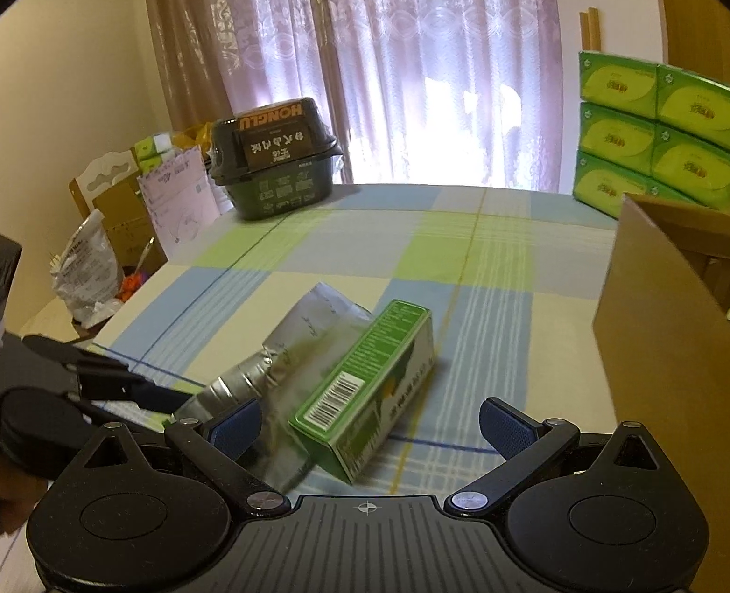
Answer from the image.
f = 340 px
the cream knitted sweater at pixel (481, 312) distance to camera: can't see any cream knitted sweater
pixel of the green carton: (368, 381)
